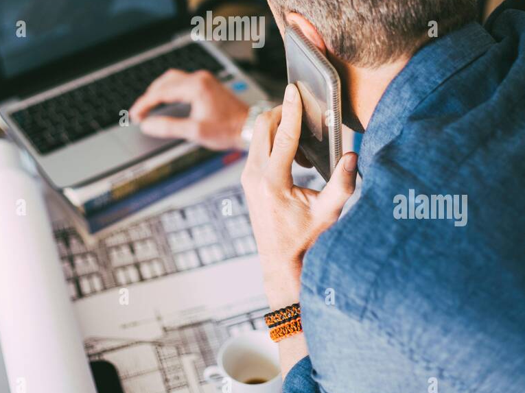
Prompt: In the actual world, the rolled paper tube seen at <35, 322> is how far from the laptop seen at <86, 41>? In cm, please. Return JSON.
Response: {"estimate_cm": 37.4}

Prompt: Which of the rolled paper tube seen at <35, 322> and the second laptop keyboard seen at <103, 100> is the camera farther from? Return JSON.
Response: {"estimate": "second laptop keyboard"}

Prompt: need distance the surface at <506, 388> to the second laptop keyboard seen at <103, 100>
In cm, please. Return JSON.
Response: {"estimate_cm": 59.8}

Prompt: Looking at this photo, is the laptop seen at <86, 41> farther from the camera than the surface at <459, 391>? Return JSON.
Response: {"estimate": true}

Prompt: Give me the range from the camera to the surface at <506, 388>. In cm, please. Return JSON.
Response: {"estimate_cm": 109.4}

